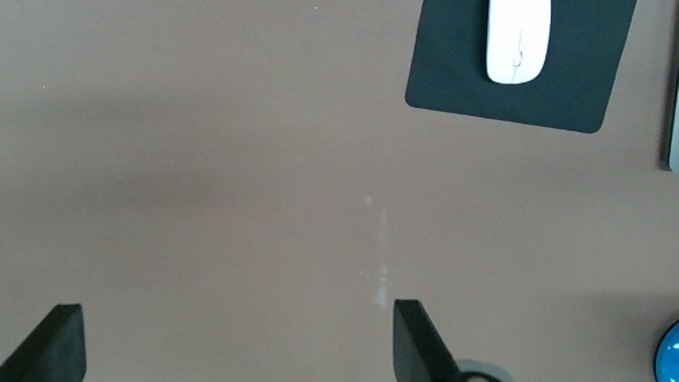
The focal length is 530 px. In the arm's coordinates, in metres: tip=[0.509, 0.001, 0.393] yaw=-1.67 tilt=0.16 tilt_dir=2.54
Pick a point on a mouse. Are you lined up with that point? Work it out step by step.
Mouse: pixel (517, 23)
Going straight down, the gripper lands at: (294, 86)
Offset right in the picture ≈ 0.218 m
Offset up in the picture ≈ 0.064 m
Picture right, in the arm's axes = (cos(yaw), sin(yaw)) = (cos(-1.67), sin(-1.67)) = (-0.099, -0.995)
Picture up, in the arm's axes = (-sin(yaw), cos(yaw)) = (0.995, -0.099)
Move = offset right * picture right + offset up * picture up = 0.218 * (-0.099, -0.995) + 0.064 * (0.995, -0.099) = (0.042, -0.223) m
New position = tip + move = (0.509, 0.001) + (0.042, -0.223) = (0.551, -0.222) m
Length of the move = sqrt(0.042^2 + (-0.223)^2) = 0.227 m
Lined up (within 0.02 m)? 0.227 >= 0.02, so no
